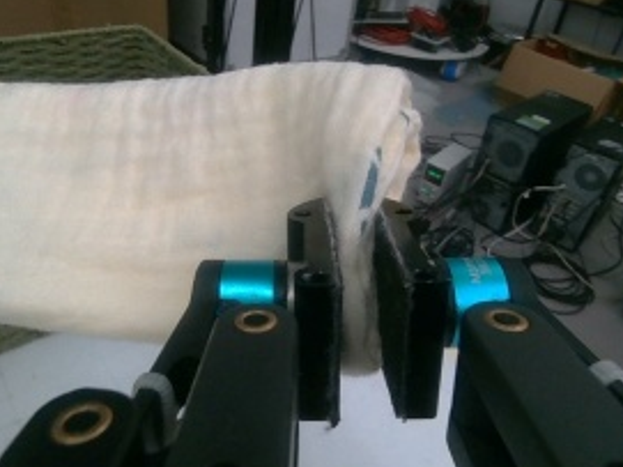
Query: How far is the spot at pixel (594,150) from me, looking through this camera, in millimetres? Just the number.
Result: 1447
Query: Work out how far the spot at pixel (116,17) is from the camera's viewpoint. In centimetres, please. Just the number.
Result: 170.2
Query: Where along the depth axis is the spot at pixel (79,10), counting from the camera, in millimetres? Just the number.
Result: 1626
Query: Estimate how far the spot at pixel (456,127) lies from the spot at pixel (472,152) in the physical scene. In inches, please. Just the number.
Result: 24.6
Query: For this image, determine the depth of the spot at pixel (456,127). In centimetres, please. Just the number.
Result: 231.2
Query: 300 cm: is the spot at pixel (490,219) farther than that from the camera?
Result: Nope.
